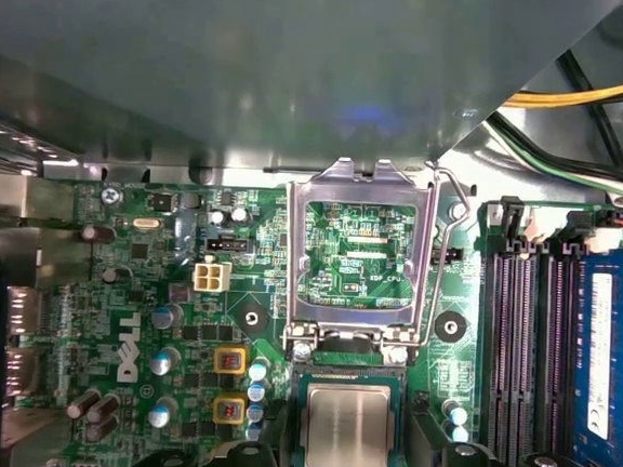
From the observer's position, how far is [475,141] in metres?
0.170

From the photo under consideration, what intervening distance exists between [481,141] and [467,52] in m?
0.110

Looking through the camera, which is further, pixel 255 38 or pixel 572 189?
pixel 572 189

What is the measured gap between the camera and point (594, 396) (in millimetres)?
138

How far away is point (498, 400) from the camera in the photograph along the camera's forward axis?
153mm

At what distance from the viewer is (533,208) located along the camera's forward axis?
0.147 metres

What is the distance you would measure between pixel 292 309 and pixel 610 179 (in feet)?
0.418

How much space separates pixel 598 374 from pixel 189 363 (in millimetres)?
143

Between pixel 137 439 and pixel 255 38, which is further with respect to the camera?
pixel 137 439

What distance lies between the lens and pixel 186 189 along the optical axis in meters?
0.166

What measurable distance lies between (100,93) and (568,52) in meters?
0.173

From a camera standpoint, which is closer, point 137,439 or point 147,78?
point 147,78

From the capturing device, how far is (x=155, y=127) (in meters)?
0.122

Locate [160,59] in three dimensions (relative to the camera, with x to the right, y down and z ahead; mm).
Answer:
(-27, -31, 79)

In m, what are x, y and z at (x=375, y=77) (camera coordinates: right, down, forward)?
(0.012, -0.029, 0.081)

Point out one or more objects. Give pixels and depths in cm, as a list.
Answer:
- cpu (348,427): 15.1 cm
- socket (295,414): 15.3 cm
- board (141,341): 16.2 cm

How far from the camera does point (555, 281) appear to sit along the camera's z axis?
0.503ft

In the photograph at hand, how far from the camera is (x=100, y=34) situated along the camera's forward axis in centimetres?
7.0
